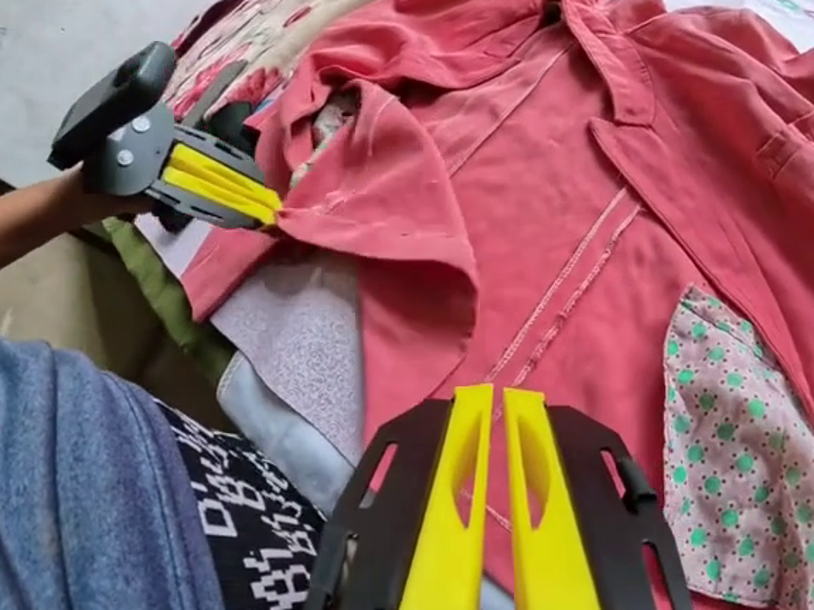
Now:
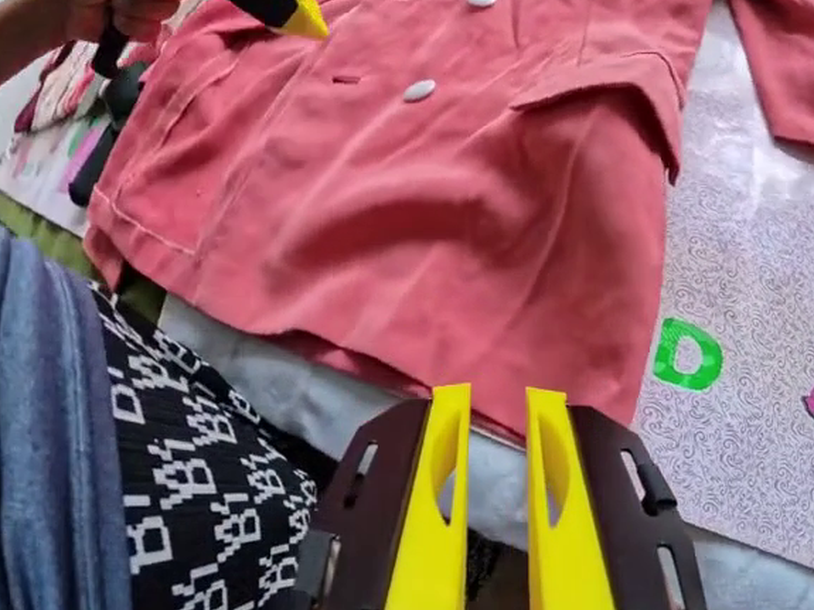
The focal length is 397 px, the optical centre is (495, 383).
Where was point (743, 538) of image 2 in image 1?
out of view
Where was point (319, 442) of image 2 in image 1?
hidden
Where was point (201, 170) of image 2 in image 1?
[297, 235]
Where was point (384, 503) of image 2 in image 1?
on the gripper
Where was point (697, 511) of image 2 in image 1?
out of view
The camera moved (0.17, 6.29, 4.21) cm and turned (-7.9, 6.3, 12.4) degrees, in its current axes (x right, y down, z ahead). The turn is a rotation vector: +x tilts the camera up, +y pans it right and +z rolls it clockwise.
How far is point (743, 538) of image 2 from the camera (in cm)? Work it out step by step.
Same point in image 1: out of view, so can't triangulate
Depth ≈ 24.0 cm
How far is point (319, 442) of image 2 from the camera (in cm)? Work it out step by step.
Same point in image 1: hidden, so can't triangulate
Depth ≈ 29.5 cm
